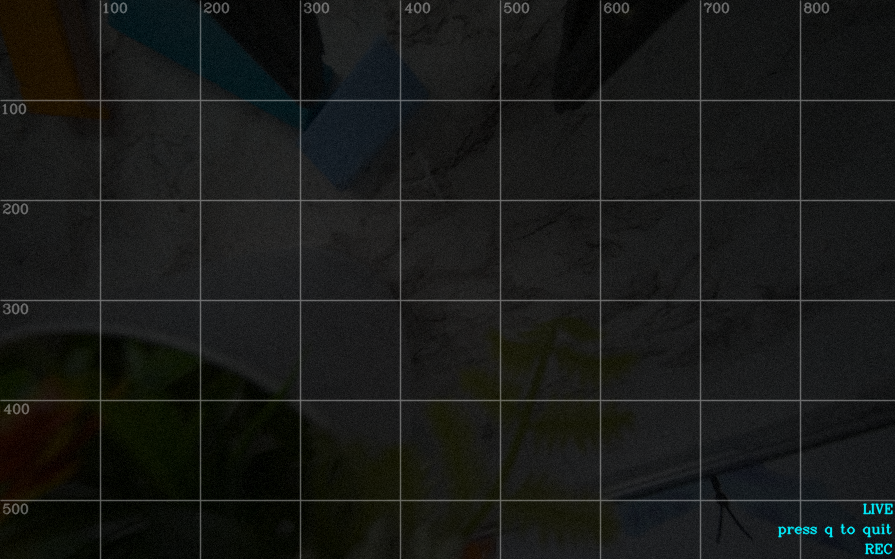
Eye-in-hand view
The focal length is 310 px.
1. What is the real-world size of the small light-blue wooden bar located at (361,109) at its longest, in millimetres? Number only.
60
